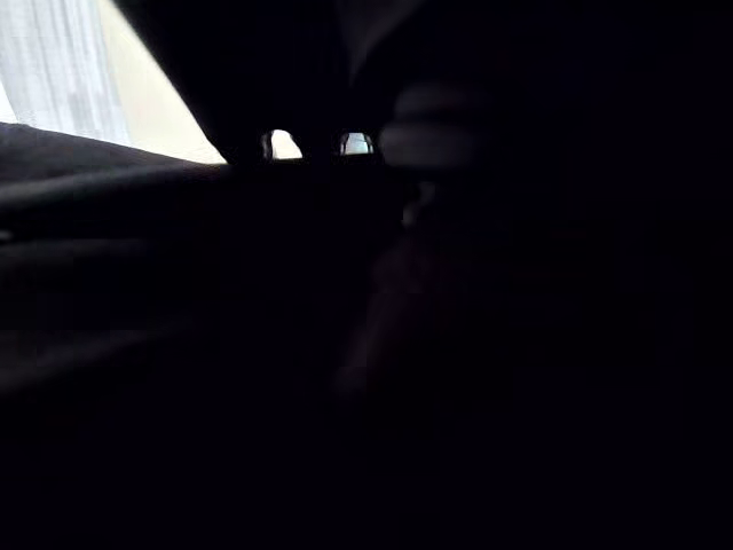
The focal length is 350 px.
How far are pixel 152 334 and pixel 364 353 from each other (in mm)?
37

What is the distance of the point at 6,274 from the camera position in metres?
0.062

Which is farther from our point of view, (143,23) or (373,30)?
(143,23)

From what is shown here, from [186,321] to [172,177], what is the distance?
3.2 cm

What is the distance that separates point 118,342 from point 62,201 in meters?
0.034

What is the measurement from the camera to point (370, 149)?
0.300 feet

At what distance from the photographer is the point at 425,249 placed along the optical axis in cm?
6.1

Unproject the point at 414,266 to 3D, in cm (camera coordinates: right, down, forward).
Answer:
(0.7, -0.3, 6.1)

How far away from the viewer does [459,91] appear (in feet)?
0.167

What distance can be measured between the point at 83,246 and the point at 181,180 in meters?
0.022

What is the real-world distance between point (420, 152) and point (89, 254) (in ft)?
0.210

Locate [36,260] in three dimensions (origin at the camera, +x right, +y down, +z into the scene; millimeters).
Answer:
(-62, -5, 63)

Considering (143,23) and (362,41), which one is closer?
(362,41)

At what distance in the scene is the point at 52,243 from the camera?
6.7cm

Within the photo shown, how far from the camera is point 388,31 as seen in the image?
5.0 centimetres

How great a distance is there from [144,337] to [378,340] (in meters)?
0.041

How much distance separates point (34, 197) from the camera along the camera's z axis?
2.70 inches

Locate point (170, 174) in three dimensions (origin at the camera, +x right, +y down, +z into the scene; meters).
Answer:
(-0.043, -0.023, 0.073)

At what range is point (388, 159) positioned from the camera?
0.194 feet

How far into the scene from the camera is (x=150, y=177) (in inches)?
2.86
